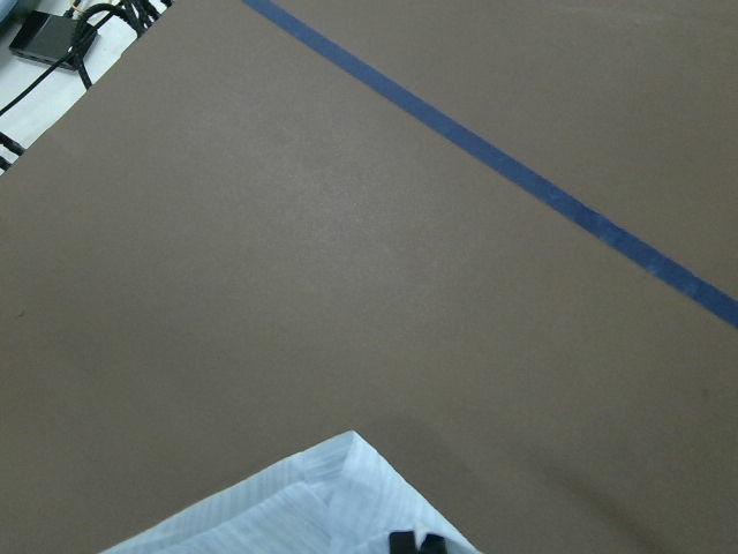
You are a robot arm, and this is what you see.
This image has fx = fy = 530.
[request] Depth of point column 149, row 155 from the viewer? Round it.
[reply] 12 in.
[request] Depth of point column 92, row 128 from the viewer? Round it.
[reply] 12 in.
[request] Depth of point column 262, row 308 from the viewer? Round it.
[reply] 10 in.
[request] Depth of point column 566, row 237 from the viewer? Round it.
[reply] 9 in.
[request] Depth of point column 166, row 436 from the viewer? Round it.
[reply] 10 in.
[request] Depth of point column 475, row 232 from the viewer? Round it.
[reply] 10 in.
